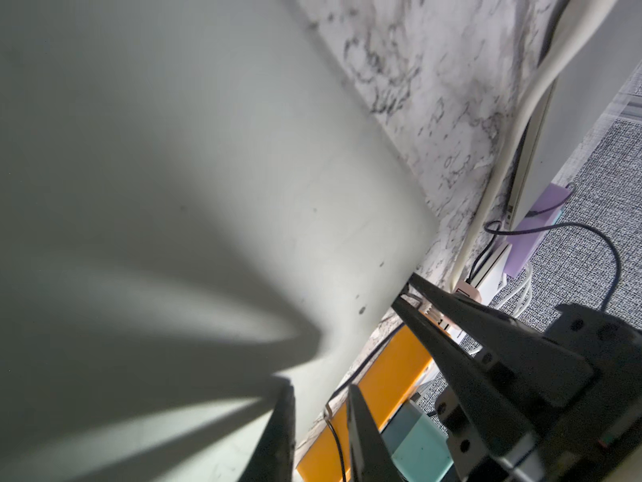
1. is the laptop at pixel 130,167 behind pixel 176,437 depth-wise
nope
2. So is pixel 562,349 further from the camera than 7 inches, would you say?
nope
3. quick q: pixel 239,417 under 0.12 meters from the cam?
yep
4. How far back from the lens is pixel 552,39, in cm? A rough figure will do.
about 13 centimeters
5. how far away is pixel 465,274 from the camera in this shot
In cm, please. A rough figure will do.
about 29 centimeters
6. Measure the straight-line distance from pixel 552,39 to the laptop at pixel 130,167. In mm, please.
about 188 millimeters
